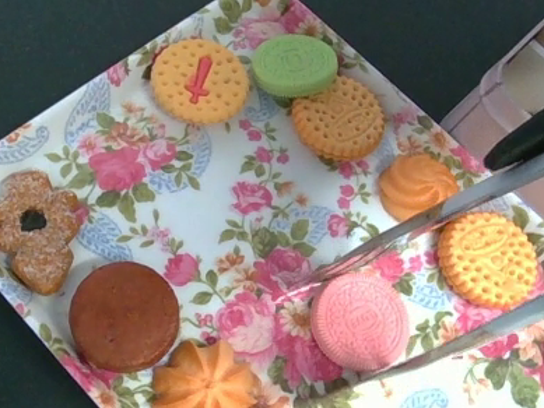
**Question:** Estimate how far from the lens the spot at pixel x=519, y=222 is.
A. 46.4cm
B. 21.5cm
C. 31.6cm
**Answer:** C. 31.6cm

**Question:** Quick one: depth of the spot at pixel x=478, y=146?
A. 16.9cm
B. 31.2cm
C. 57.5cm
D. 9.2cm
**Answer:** B. 31.2cm

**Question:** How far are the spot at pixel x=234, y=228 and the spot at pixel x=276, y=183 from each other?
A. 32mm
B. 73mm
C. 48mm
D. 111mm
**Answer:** A. 32mm

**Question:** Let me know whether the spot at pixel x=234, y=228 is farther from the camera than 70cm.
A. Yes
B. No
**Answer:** B. No

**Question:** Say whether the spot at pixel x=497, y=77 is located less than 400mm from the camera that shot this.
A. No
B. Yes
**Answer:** B. Yes

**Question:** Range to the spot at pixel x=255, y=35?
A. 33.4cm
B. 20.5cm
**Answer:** A. 33.4cm

